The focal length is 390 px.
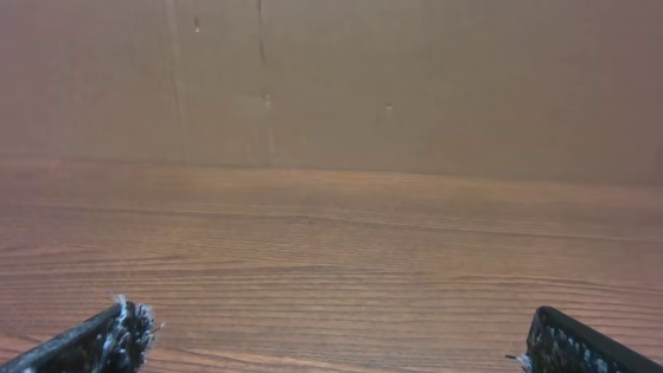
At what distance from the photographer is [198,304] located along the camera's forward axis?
36.6cm

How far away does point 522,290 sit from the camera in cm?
37.7

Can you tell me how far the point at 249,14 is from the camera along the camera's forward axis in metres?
0.572

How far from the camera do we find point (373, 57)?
0.576 metres

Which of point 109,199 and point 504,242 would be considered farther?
point 109,199

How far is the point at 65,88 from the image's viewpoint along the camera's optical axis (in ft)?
2.132

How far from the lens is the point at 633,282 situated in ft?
1.255

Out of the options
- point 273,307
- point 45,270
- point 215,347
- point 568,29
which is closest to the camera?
point 215,347

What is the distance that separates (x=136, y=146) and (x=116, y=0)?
0.232m

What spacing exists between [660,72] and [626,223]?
23.7 cm

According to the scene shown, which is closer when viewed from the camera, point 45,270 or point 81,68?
point 45,270

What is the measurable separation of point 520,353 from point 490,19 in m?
0.444

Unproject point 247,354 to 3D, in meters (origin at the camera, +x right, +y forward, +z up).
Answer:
(-0.068, 0.314, -0.137)

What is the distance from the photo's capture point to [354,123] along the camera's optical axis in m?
0.620

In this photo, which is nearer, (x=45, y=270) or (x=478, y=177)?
(x=45, y=270)

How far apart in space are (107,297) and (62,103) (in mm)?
449

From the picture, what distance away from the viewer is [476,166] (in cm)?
62.6

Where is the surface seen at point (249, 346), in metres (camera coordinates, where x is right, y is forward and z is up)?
(-0.068, 0.321, -0.133)

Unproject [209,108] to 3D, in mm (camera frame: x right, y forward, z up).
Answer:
(-200, 637, 129)

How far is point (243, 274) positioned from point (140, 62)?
41.8cm

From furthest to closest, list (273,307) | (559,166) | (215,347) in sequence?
(559,166) > (273,307) > (215,347)

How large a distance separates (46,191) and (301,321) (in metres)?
0.481

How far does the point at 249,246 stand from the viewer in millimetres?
452
